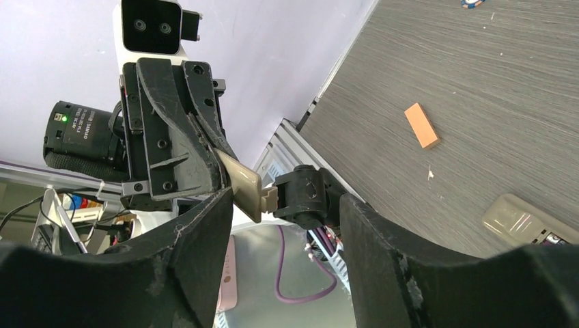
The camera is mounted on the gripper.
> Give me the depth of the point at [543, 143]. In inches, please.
13.5 in.
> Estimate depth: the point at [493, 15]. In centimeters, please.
42.4 cm.
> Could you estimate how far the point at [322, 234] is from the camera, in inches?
22.2 in.
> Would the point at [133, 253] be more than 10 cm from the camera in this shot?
No.
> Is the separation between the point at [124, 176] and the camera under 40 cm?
Yes.
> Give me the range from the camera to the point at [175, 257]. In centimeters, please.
7.6 cm.
